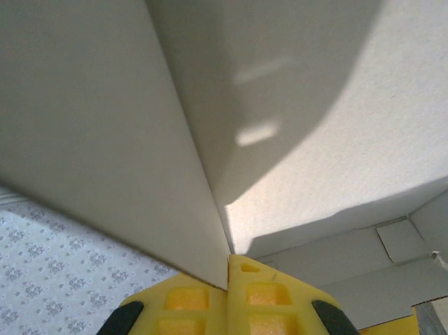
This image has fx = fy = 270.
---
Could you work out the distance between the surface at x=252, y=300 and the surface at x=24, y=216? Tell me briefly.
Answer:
They're about 105cm apart.
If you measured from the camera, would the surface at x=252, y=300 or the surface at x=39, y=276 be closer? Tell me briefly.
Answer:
Pretty sure it's the surface at x=252, y=300.
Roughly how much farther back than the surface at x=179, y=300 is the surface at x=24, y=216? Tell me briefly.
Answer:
It's 81cm deeper.
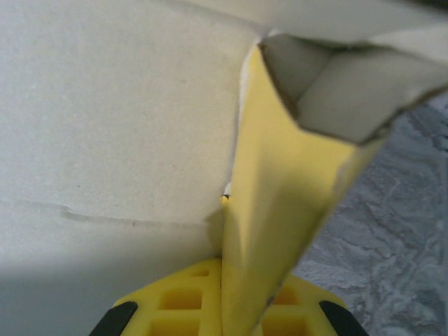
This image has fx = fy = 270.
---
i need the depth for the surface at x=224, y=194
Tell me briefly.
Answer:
Estimated at 8cm.
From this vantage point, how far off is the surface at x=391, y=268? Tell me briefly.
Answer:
Close to 36cm.
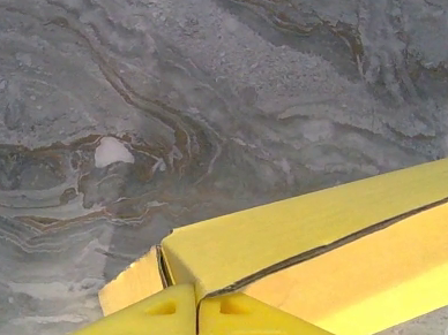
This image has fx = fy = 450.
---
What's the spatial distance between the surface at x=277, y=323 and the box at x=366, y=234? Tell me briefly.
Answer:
Straight line: 5cm.
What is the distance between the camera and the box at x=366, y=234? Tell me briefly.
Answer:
Around 11cm.
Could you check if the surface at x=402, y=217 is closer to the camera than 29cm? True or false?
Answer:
true
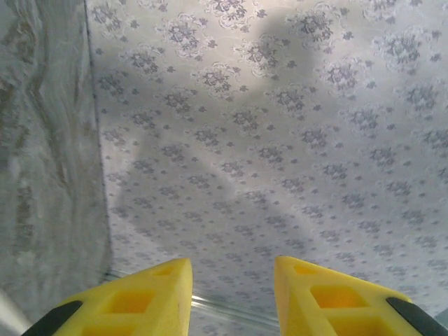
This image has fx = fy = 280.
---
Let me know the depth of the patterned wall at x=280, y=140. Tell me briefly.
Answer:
Roughly 51cm.
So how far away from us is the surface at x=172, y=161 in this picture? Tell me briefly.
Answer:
It's 59cm away.
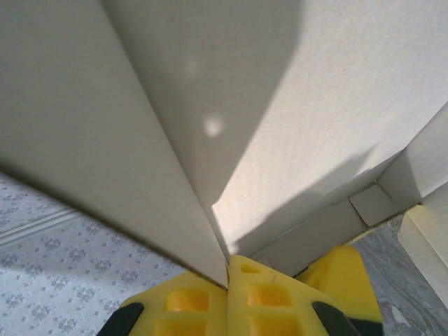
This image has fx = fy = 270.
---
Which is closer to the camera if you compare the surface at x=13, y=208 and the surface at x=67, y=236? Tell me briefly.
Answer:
It looks like the surface at x=13, y=208 is nearer.
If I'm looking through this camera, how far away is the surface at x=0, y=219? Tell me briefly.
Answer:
Looks like 72cm.
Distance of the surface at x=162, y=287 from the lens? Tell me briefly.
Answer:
Around 7cm.
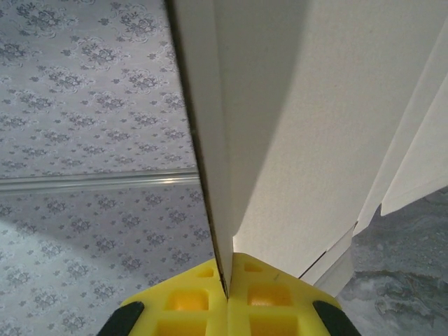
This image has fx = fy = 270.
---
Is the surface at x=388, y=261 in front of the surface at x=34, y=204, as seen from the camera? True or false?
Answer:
true
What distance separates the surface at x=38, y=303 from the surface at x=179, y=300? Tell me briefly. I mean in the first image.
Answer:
Estimated: 97cm.
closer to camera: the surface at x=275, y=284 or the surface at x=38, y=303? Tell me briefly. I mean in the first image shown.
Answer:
The surface at x=275, y=284 is in front.
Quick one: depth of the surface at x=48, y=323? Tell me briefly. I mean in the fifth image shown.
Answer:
About 75cm from the camera.
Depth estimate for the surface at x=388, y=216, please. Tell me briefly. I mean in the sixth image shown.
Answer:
That's 42cm.
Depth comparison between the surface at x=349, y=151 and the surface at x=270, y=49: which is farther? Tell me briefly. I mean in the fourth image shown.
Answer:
The surface at x=349, y=151 is further.
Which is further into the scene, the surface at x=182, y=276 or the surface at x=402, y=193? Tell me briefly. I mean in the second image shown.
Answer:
The surface at x=402, y=193 is more distant.
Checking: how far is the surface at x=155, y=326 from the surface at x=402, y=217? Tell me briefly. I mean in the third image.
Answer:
roughly 7cm
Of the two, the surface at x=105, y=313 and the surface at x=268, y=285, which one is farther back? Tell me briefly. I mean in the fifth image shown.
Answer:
The surface at x=105, y=313 is further.
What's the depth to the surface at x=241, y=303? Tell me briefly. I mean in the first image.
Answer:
Its depth is about 6cm.
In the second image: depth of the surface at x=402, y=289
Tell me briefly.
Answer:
36cm from the camera.
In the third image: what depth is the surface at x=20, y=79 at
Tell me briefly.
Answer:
About 24cm from the camera.
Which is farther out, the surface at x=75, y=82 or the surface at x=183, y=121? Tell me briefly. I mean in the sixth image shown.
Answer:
The surface at x=183, y=121 is further away.
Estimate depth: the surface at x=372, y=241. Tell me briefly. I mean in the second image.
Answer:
36cm.
